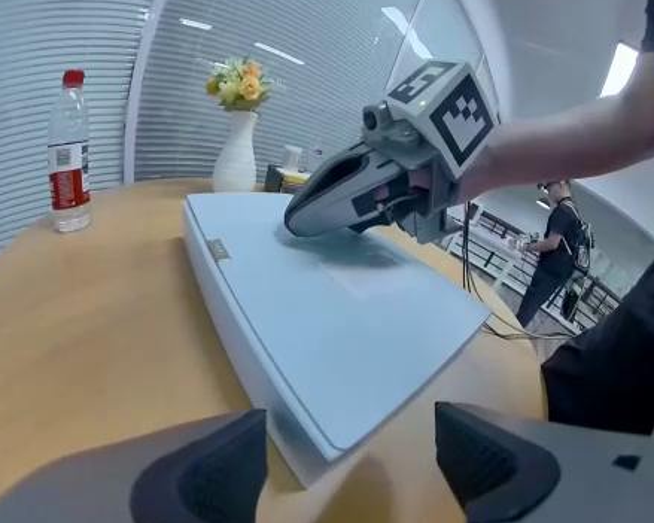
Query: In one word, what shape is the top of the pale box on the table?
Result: Rectangular
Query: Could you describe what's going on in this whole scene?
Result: Someone is using a hand-held gripper with black-and-white markers on it over a flat, pale box on a wooden table. A bottle with a red cap and a white vase of flowers stand nearby, in front of window blinds. In the background, another person in dark clothes is standing in the room.
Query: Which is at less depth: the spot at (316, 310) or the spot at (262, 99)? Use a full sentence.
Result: Of the spot at (316, 310) and the spot at (262, 99), the camera is closer to the spot at (316, 310).
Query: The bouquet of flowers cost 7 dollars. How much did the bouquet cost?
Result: 7 dollars
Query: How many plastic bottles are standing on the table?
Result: Just one
